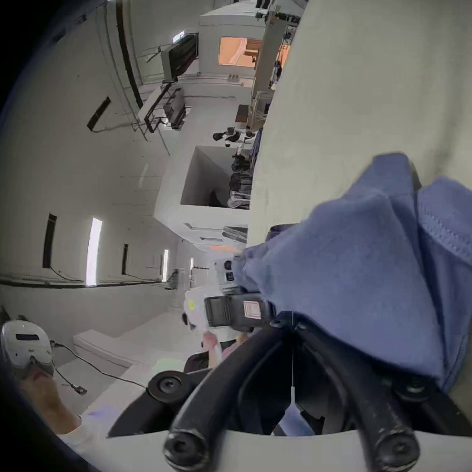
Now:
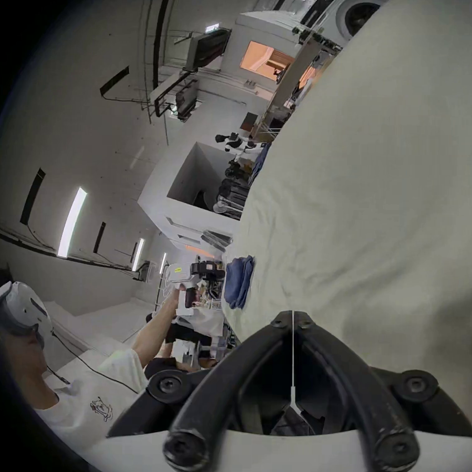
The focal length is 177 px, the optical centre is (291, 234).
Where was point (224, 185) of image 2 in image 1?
[233, 180]
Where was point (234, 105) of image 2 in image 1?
[223, 101]
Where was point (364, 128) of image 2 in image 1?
[314, 79]
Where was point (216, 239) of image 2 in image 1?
[237, 233]
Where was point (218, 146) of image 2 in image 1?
[218, 144]
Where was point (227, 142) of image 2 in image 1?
[226, 138]
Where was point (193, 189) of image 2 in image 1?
[204, 191]
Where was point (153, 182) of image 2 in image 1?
[164, 194]
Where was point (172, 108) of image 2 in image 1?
[164, 121]
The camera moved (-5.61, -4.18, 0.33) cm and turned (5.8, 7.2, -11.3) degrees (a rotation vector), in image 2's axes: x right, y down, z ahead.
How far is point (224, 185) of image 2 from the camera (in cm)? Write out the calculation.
Match in image 1: (233, 180)
Lens distortion: too large to triangulate
Depth ≈ 461.6 cm
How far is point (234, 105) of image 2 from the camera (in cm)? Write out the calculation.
Match in image 1: (223, 101)
Lens distortion: too large to triangulate
Depth ≈ 490.2 cm
